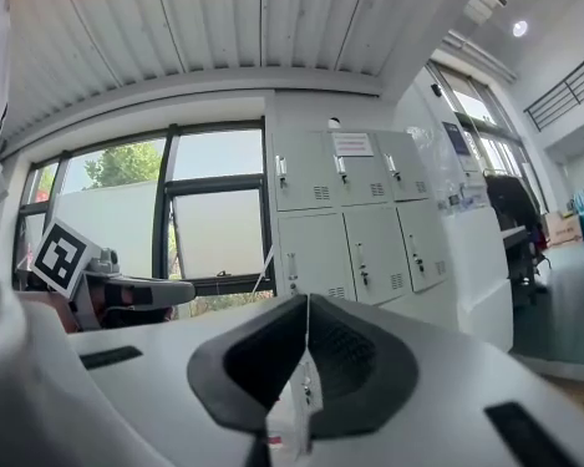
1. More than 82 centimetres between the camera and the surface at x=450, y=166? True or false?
true
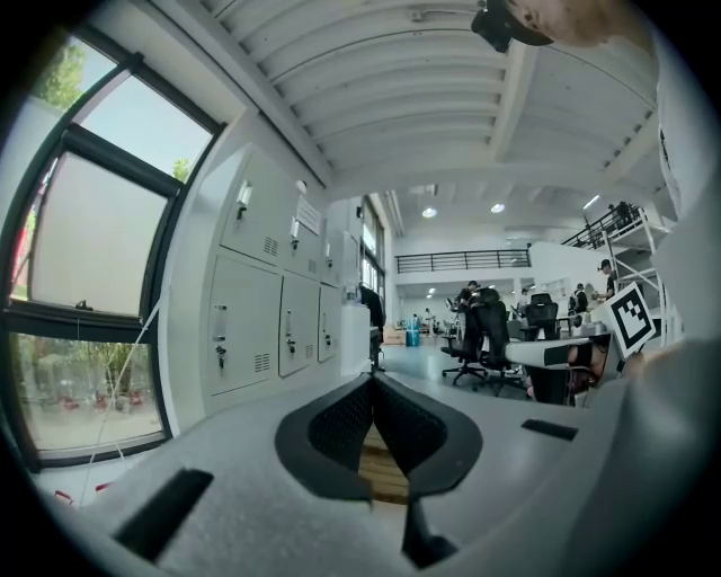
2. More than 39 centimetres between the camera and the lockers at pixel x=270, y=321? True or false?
true
